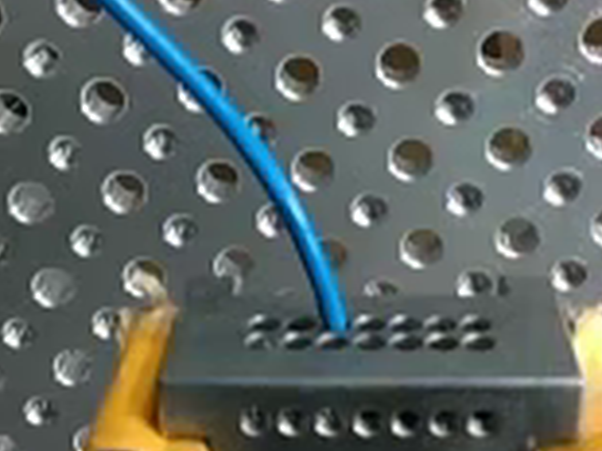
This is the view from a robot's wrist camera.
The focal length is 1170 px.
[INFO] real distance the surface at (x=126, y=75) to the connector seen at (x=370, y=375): 5 inches.
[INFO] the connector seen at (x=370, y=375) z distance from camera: 4 inches.
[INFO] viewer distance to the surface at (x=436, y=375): 4 inches.
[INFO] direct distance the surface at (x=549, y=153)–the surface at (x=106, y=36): 4 inches.
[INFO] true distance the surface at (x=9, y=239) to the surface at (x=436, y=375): 6 inches.
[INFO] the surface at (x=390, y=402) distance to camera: 4 inches.
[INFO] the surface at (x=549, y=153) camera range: 9 inches.
